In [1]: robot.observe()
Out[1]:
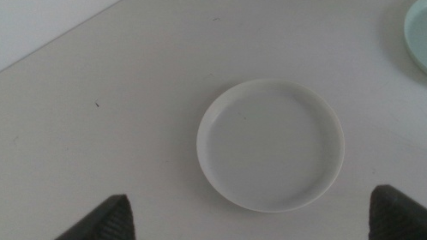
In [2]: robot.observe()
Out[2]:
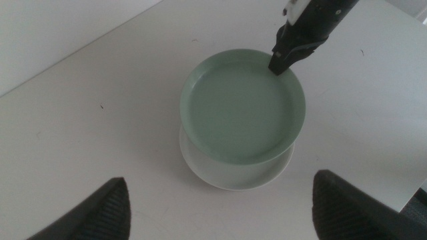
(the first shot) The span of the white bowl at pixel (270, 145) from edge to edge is 19.0cm.
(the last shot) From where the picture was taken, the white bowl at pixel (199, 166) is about 48.6cm away.
